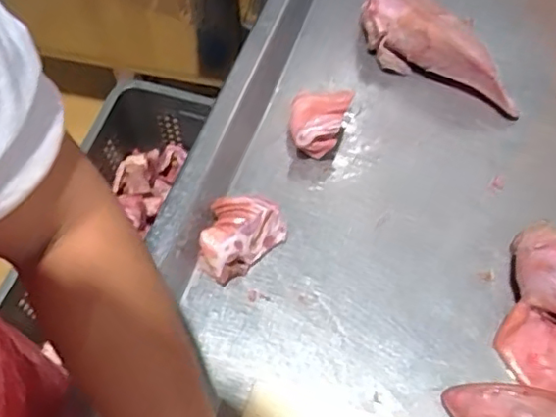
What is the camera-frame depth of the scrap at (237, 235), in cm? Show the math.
Opposite edges: (223, 197), (223, 285)
True size across the line of sight ≈ 8.3 cm
Size in pixels = 285 − 197 = 88 px
Focal length ≈ 600 px
Depth = focal length × true size / size in pixels = 600 × 8.3 / 88 = 56.6 cm
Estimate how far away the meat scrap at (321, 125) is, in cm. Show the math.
Opposite edges: (319, 92), (319, 159)
True size across the line of sight ≈ 7.0 cm
Size in pixels = 159 − 92 = 67 px
Depth = focal length × true size / size in pixels = 600 × 7.0 / 67 = 62.7 cm
